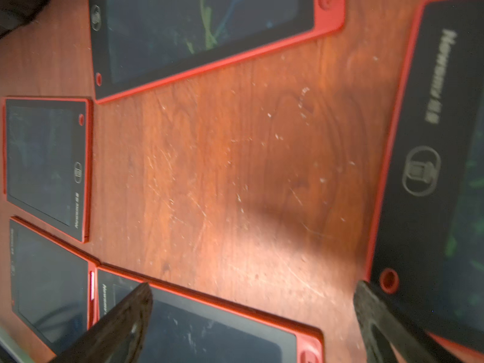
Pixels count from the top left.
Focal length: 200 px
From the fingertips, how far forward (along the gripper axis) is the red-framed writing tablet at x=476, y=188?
1.4 cm
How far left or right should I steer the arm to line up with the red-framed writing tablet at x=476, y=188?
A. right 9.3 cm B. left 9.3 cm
A
